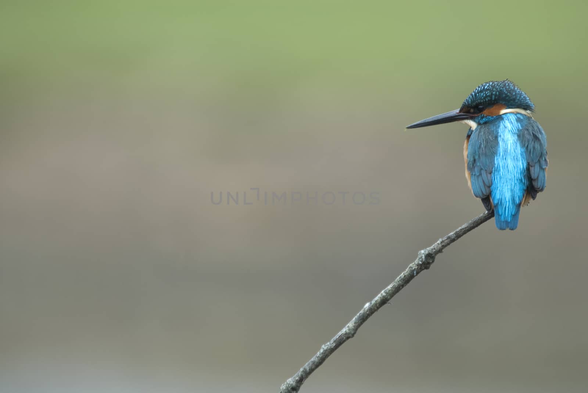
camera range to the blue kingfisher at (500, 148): 54 centimeters
